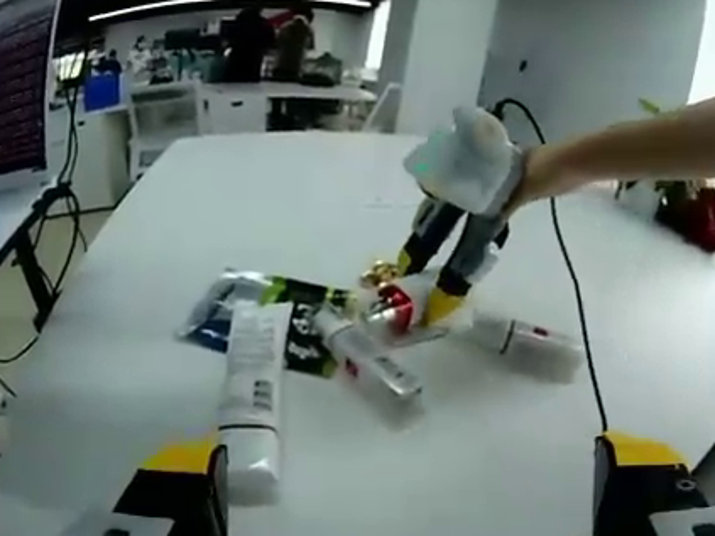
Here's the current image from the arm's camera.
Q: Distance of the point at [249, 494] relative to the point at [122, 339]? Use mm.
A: About 206 millimeters
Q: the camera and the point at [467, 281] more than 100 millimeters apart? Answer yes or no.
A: Yes
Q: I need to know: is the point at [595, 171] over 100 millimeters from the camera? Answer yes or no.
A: Yes
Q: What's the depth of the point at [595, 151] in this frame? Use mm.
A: About 233 millimeters
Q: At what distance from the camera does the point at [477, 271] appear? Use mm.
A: About 300 millimeters
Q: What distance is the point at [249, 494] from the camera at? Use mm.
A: About 195 millimeters
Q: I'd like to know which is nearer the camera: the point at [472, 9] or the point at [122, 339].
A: The point at [122, 339]
